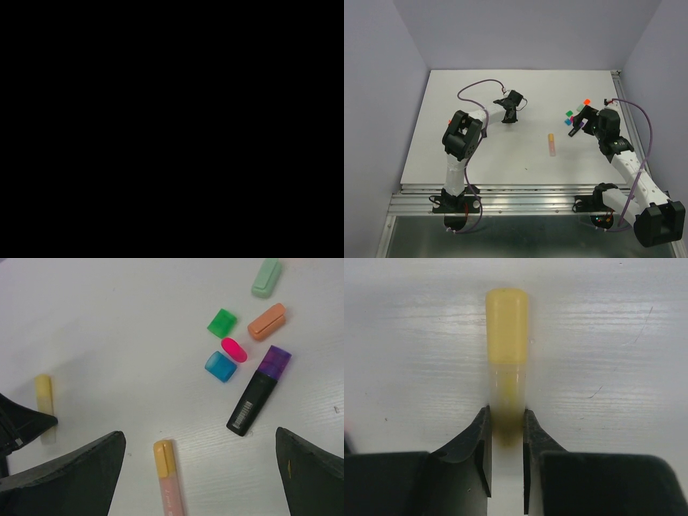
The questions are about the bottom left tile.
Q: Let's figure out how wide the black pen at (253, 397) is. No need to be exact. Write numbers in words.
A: three centimetres
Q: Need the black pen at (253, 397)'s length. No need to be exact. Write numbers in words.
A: ten centimetres
